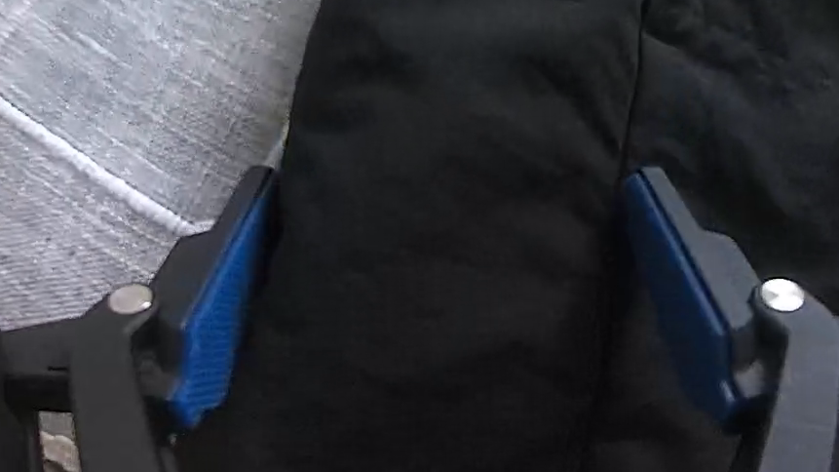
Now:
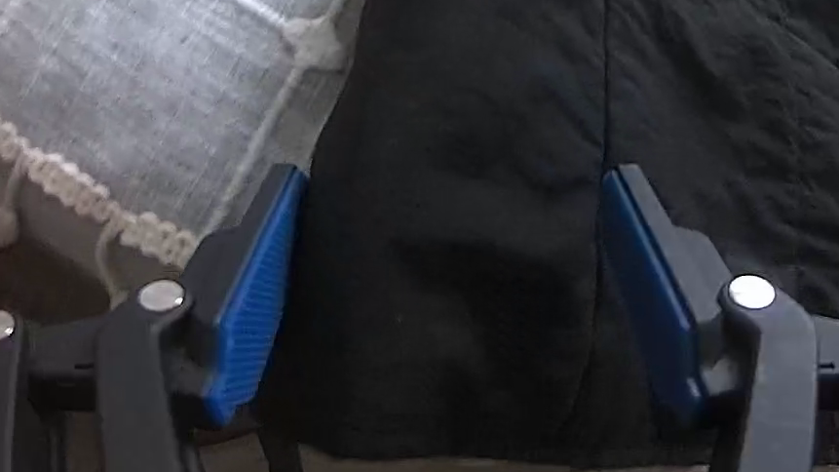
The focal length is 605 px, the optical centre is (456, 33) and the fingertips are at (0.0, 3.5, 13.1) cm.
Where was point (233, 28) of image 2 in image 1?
[126, 238]
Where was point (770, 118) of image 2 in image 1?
out of view
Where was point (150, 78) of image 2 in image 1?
[41, 297]
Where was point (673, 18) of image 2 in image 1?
[733, 147]
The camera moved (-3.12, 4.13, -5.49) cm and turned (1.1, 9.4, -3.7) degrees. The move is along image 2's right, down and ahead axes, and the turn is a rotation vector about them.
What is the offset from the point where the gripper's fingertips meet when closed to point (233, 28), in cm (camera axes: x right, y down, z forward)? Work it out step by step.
Same point in image 1: (126, 238)
Lens distortion: too large to triangulate
Depth ≈ 15.1 cm
Right of the camera ≈ -5.8 cm
Down from the camera ≈ -0.1 cm
Offset = (right, down, depth) - fingertips = (-5.8, -0.1, 15.1) - (0.0, 3.5, 13.1) = (-5.8, -3.6, 2.0) cm
Between the fingers? no
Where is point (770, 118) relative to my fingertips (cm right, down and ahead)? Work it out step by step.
Same point in image 1: out of view, so can't triangulate
Depth ≈ 21.4 cm
Right of the camera ≈ 12.4 cm
Down from the camera ≈ 3.4 cm
Offset = (right, down, depth) - fingertips = (12.4, 3.4, 21.4) - (0.0, 3.5, 13.1) = (12.4, -0.1, 8.3) cm
Between the fingers? no
